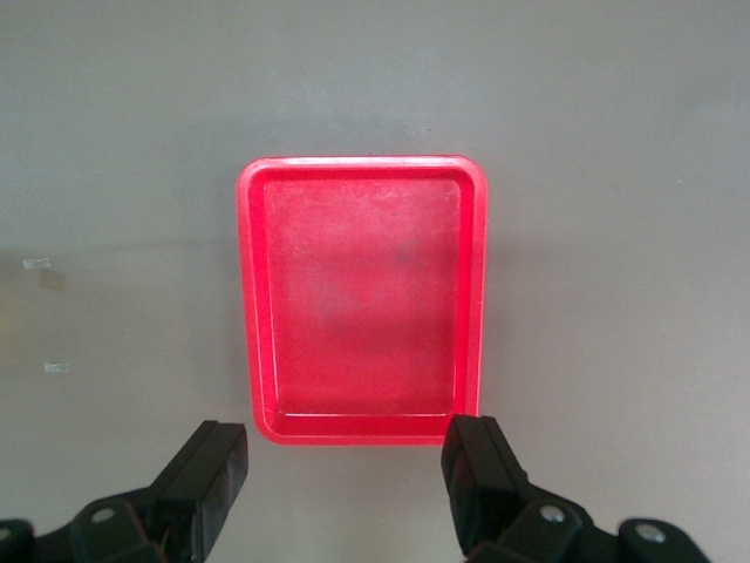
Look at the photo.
Can I get the width of the red tray? [inches] Leave out the unit. 10.4
How far does the camera sit from the red tray? [inches] Leave out the unit. 20.4
